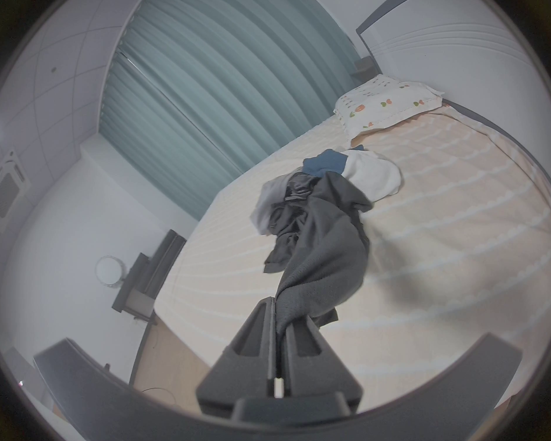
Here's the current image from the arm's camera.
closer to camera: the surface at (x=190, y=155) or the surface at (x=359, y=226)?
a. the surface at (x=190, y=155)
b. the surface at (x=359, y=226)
b
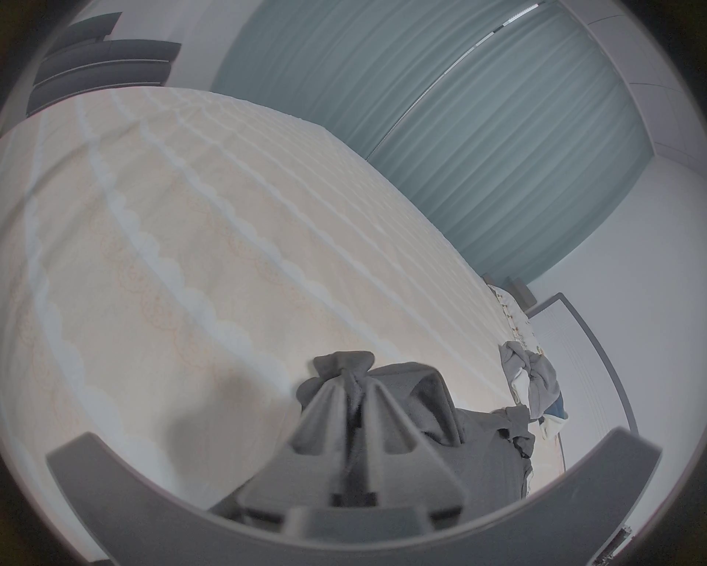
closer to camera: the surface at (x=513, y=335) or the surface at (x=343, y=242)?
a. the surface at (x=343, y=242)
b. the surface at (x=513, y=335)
a
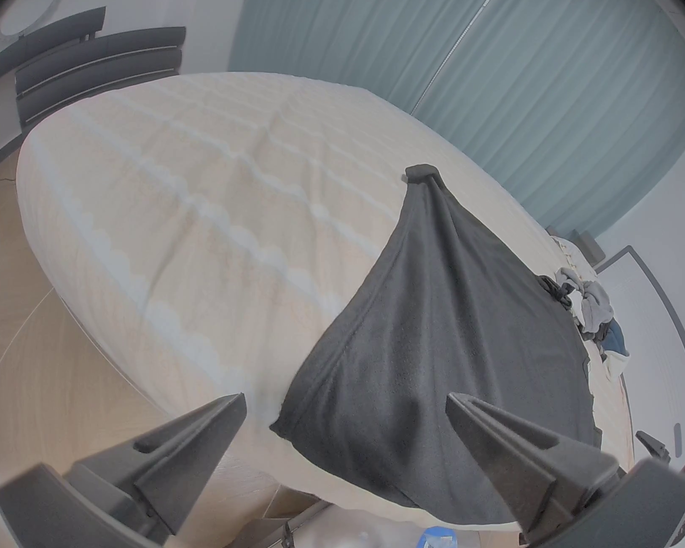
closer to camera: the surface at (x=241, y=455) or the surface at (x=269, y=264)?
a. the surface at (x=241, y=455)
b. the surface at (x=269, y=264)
a
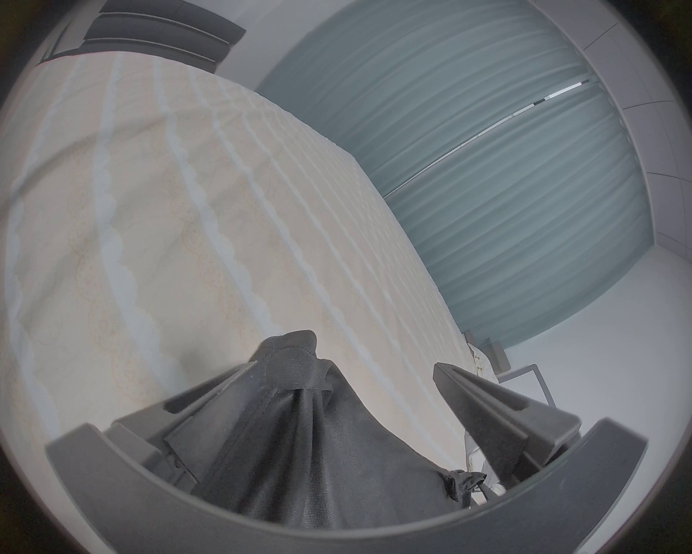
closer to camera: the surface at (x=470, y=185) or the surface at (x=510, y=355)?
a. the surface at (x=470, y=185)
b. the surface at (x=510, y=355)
a
